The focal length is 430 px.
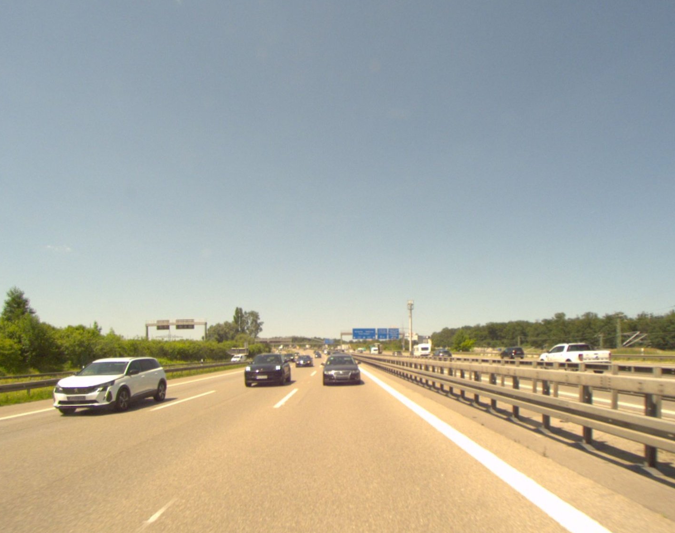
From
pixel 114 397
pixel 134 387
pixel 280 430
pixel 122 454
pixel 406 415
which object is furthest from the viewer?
pixel 134 387

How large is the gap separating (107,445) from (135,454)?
4.26 feet

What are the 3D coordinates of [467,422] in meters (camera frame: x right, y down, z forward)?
(2.89, 3.44, 9.05)

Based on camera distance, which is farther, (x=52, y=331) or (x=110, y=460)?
(x=52, y=331)

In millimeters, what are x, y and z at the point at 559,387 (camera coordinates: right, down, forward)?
(3550, 1929, 6630)

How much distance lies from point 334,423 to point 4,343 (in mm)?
50264

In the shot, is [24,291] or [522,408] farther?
[24,291]

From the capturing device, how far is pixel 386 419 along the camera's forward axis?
32.2 feet

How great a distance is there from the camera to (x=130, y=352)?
6271 centimetres

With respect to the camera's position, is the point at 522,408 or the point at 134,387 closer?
the point at 522,408

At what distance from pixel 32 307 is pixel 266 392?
1980 inches

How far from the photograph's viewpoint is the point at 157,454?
6927 millimetres

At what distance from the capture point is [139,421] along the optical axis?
10.9m

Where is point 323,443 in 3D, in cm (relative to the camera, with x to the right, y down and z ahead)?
(-26, 321, 737)

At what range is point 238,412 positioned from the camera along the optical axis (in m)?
12.0

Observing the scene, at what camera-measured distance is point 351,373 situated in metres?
21.9

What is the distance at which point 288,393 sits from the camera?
16967 mm

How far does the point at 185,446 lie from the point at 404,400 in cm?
779

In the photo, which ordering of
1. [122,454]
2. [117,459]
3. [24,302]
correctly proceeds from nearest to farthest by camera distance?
1. [117,459]
2. [122,454]
3. [24,302]

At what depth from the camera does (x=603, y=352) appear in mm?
21035

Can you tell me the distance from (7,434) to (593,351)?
981 inches

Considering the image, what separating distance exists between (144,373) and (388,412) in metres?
8.52

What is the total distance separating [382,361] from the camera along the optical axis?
106 feet
